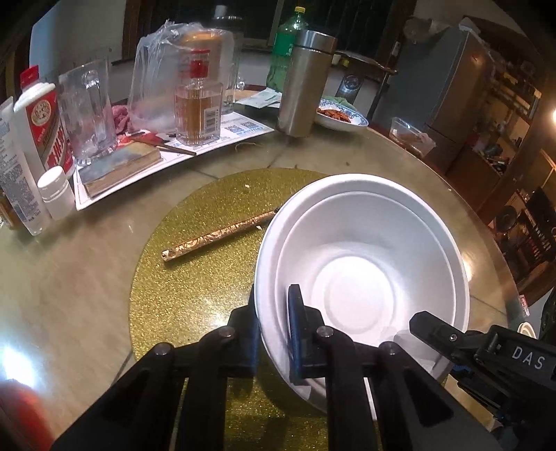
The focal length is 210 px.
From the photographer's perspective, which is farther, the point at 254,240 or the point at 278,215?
the point at 254,240

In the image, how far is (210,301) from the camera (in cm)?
14.3

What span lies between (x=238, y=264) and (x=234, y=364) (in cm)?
10.6

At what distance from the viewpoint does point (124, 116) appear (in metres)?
0.261

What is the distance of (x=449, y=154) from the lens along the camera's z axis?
1.130 m

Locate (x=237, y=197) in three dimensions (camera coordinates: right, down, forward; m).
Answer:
(-0.038, -0.038, 0.211)

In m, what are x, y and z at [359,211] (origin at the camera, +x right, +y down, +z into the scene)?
(0.061, -0.017, 0.146)

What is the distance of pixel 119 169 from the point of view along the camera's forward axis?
185mm

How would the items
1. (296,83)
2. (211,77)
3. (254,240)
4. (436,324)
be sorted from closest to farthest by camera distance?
1. (436,324)
2. (254,240)
3. (211,77)
4. (296,83)

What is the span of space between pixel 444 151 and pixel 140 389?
69.33 inches

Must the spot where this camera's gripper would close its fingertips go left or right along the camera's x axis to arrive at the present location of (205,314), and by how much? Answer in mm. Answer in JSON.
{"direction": "left", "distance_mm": 49}

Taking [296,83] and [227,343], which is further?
[296,83]

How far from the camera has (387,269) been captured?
0.154 m

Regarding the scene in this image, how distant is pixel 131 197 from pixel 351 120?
1.584 feet

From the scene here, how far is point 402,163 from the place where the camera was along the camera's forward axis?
42.3cm

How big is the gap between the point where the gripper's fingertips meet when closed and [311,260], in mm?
33

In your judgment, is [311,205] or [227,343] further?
[311,205]

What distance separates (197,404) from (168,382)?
1.7 centimetres

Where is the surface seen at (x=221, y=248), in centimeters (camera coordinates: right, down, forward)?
(-4.4, 1.1, 17.1)

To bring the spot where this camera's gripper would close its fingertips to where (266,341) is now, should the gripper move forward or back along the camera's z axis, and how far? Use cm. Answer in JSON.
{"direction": "back", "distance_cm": 4.9}

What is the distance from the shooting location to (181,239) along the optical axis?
0.170 meters

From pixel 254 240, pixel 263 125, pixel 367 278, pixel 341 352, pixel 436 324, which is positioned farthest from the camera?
pixel 263 125

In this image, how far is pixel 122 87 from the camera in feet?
2.446

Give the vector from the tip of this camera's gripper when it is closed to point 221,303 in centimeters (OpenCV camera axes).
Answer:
(-3.8, 1.4, 1.3)

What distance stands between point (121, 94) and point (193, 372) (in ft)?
4.369

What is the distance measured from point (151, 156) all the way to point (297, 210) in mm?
203

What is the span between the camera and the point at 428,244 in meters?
0.134
